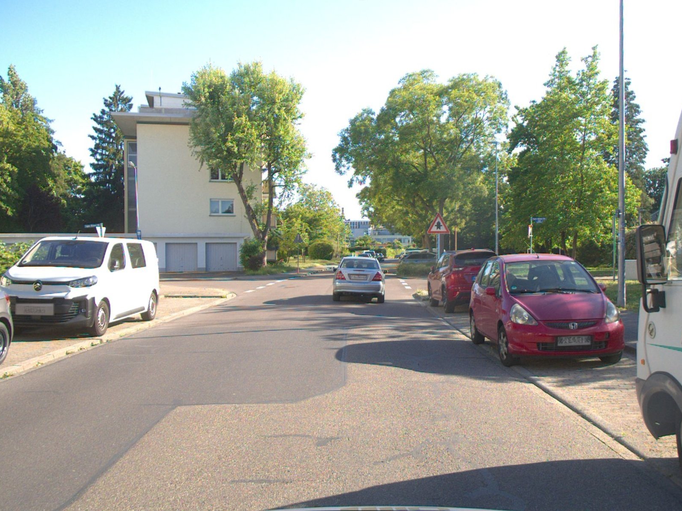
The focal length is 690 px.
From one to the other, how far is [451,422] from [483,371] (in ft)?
9.94

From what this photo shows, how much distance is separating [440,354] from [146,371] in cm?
440

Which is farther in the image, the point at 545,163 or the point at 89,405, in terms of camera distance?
the point at 545,163

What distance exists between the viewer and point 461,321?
16.5 metres

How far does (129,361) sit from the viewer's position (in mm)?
10501

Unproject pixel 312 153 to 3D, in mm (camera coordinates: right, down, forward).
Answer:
(-2341, -8063, 57079)

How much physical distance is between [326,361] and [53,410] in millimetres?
3960

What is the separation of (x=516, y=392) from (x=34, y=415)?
5.18 m

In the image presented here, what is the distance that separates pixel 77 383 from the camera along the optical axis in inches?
350

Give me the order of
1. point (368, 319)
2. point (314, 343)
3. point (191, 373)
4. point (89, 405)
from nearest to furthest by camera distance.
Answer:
point (89, 405) < point (191, 373) < point (314, 343) < point (368, 319)

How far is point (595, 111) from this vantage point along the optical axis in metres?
46.7

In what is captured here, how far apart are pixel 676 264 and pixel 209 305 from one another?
1856 centimetres

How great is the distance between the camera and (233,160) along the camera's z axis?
194 ft

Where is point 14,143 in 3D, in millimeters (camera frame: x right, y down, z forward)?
(-25455, -8325, 54361)

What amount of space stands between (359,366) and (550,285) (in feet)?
12.8

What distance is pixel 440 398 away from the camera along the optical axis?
756 centimetres

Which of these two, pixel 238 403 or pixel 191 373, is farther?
pixel 191 373

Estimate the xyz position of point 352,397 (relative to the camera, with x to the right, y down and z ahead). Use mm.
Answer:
(128, 1482, 7554)

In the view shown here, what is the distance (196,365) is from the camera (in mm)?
9939

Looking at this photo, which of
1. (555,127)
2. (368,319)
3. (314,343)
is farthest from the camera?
(555,127)

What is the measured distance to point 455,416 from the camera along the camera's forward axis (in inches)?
264

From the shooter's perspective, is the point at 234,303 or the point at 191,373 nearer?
the point at 191,373

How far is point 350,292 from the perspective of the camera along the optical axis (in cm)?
2125
